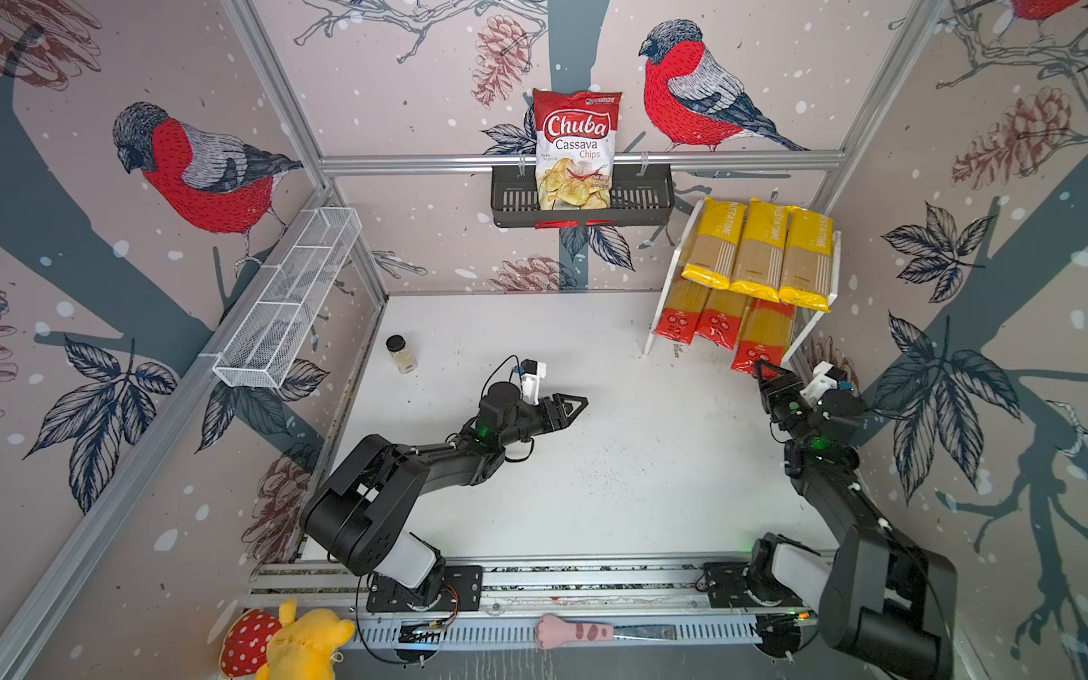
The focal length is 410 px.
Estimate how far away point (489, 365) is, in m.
1.075
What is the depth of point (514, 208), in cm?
94.9
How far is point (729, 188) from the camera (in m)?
1.028
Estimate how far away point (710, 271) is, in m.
0.774
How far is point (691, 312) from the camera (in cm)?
94.3
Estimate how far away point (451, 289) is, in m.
1.269
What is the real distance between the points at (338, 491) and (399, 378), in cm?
61.0
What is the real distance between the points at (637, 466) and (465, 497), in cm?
37.1
